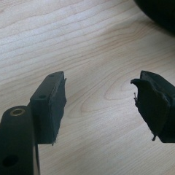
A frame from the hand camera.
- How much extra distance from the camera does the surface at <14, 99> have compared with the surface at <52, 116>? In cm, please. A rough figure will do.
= 8
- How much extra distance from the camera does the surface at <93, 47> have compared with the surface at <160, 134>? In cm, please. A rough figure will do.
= 10
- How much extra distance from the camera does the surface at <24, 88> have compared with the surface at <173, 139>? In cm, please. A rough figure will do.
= 8
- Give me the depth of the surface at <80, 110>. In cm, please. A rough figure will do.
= 17
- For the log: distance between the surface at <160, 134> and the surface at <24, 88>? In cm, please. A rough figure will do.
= 13
